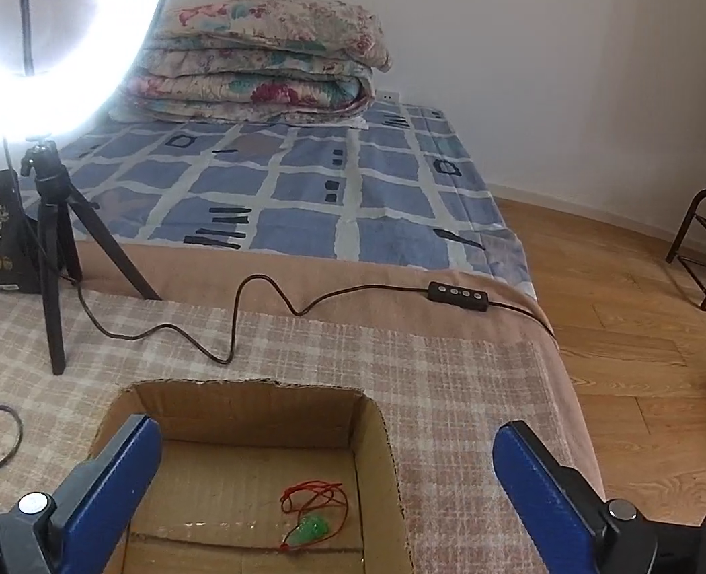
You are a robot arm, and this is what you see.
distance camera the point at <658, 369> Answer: ~87.4 centimetres
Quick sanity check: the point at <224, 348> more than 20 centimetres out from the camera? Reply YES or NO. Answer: YES
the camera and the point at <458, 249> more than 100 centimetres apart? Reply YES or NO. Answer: NO
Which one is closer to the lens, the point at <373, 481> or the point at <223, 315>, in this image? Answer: the point at <373, 481>
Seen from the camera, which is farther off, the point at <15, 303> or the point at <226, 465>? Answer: the point at <15, 303>
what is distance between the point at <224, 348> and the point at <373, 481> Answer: ~18.6 centimetres
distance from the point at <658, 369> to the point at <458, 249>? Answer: ~78.7 centimetres
